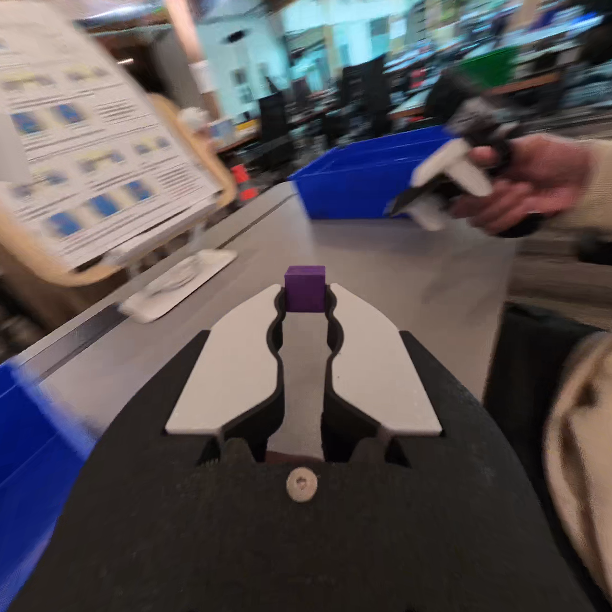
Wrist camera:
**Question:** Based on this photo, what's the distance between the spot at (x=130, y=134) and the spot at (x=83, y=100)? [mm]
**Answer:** About 75 mm.

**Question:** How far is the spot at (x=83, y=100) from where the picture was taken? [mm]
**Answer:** About 410 mm.

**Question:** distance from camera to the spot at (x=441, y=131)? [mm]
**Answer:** About 524 mm.

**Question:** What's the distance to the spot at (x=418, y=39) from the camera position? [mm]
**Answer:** About 4528 mm.

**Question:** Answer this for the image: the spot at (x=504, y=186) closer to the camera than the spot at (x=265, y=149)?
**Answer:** Yes.

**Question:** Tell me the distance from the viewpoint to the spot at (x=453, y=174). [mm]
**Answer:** About 237 mm.

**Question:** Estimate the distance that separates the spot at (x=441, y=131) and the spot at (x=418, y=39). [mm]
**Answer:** About 6146 mm.

